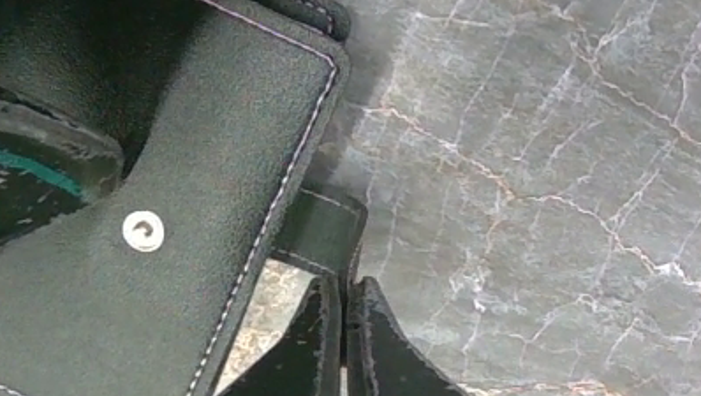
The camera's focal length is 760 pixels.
Prompt: How far away from the viewer does the surface at (649, 351) sit? In centimeters, please. Roughly is fine. Spell it out.
Response: twenty-one centimetres

Prompt: Length of the straight line joining the surface at (686, 194) and the surface at (273, 322)? In centimeters, please. Roughly is fine. Spell it out.
Response: eleven centimetres

Prompt: Is the surface at (559, 60) out past 27 centimetres from the camera? Reply YES or NO.
Response: NO

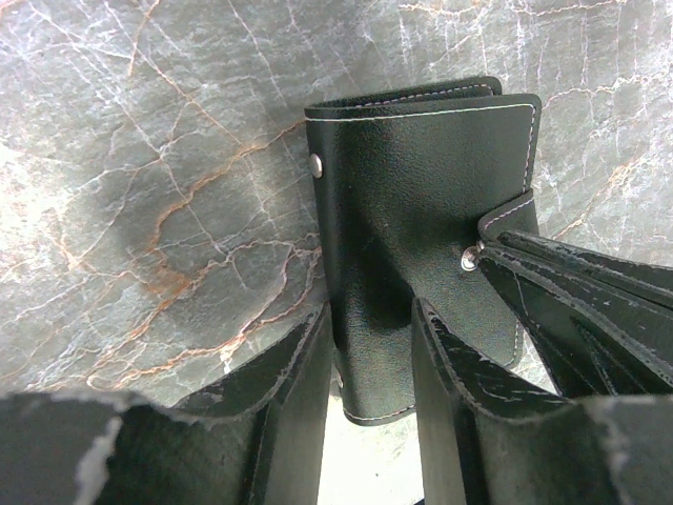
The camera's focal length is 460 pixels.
Prompt: How far away from the viewer does the surface at (504, 380) sit? In centimeters, please. Roughly is fine. Spell it out.
Response: eight centimetres

Prompt: Length of the straight line joining the surface at (7, 133) and the surface at (504, 380)? In centimeters, please. Roughly is fine. Spell it out.
Response: twelve centimetres

Prompt: Is the surface at (645, 139) out past 9 centimetres from the camera? Reply YES or NO.
Response: YES

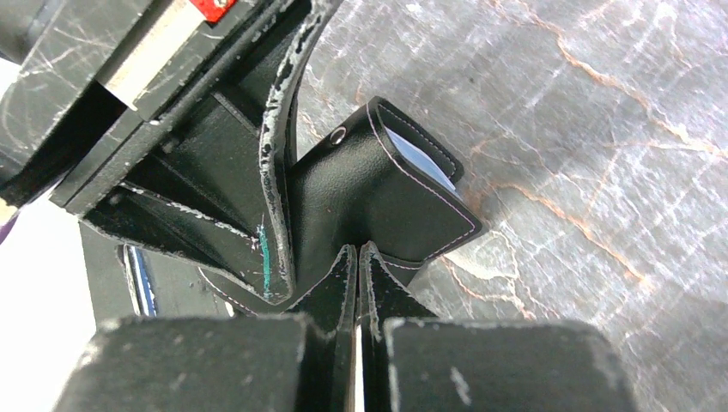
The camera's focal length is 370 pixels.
Prompt: How far away from the viewer does the surface at (72, 289) sit? In centimeters, please. Roughly is fine. Spell it out.
Response: twenty-seven centimetres

Prompt: Length of the straight line joining the surface at (72, 289) and the surface at (646, 121)? In centimeters, please. Roughly is fine. Spell it out.
Response: thirty-six centimetres

Prompt: Is the surface at (193, 233) out past 7 centimetres from the camera? Reply YES or NO.
Response: YES

